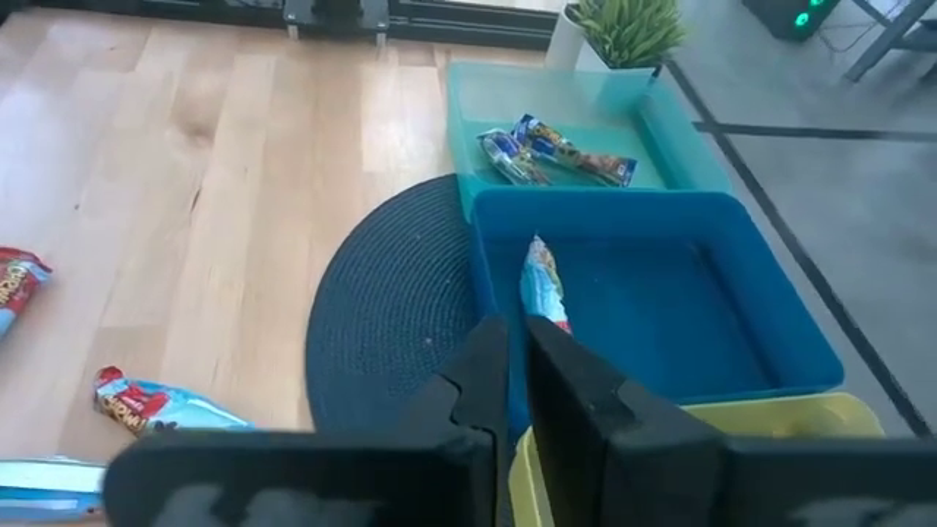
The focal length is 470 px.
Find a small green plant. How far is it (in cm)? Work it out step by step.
Location: (633, 28)
Opposite edges: (586, 34), (684, 34)
Apparent size = 684 - 586 = 98 px
True size ≈ 10.8 cm
Depth = focal length × true size / apparent size = 470 × 10.8 / 98 = 51.8 cm
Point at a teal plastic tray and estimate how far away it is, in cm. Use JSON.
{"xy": [617, 110], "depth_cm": 59.3}
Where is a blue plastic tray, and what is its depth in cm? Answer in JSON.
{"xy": [684, 306], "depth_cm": 44.8}
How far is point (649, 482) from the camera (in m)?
0.05
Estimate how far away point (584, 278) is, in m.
0.45
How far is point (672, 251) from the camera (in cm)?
48.6
